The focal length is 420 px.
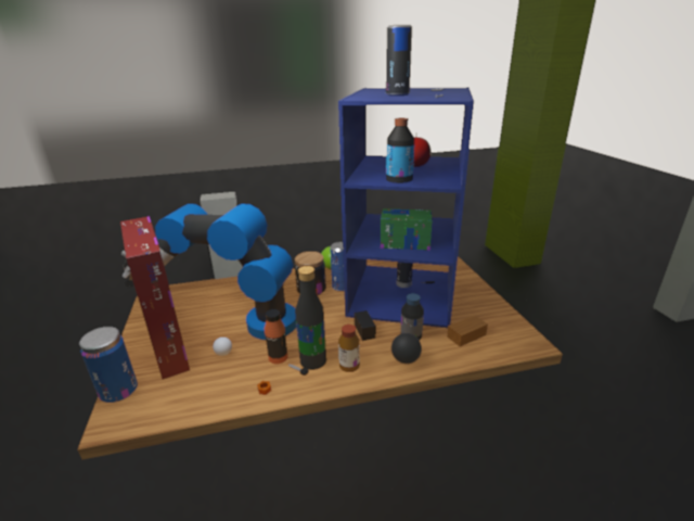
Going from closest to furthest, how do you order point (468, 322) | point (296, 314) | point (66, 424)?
point (296, 314)
point (468, 322)
point (66, 424)

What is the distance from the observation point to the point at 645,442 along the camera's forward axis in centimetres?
156.0

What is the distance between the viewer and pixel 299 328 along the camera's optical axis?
873 mm

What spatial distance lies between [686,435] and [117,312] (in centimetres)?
275.0

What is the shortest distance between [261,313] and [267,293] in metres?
0.075

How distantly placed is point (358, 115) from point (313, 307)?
483 mm

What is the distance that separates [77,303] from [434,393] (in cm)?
212.9

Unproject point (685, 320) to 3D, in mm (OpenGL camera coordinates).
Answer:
(1783, -317, -2217)

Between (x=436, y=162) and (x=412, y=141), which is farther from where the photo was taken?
(x=436, y=162)

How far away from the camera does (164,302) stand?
0.832 meters

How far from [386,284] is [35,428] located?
1.563 metres

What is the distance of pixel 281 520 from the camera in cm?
133.6

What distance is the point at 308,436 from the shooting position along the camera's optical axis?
1.618 metres

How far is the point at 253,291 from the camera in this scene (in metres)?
0.961

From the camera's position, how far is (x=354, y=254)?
1006mm

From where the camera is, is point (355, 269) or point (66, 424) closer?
point (355, 269)

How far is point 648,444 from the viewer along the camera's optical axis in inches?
61.08

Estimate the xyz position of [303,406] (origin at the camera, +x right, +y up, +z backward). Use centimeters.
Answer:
(-8.6, -28.7, -83.0)

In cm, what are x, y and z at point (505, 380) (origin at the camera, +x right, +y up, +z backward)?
(70.1, -52.9, -186.0)

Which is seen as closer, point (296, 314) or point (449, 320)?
point (296, 314)

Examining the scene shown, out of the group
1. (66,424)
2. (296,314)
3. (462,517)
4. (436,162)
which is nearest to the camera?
(296,314)

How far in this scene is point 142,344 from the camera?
100.8cm

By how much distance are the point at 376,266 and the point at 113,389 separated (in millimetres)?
773
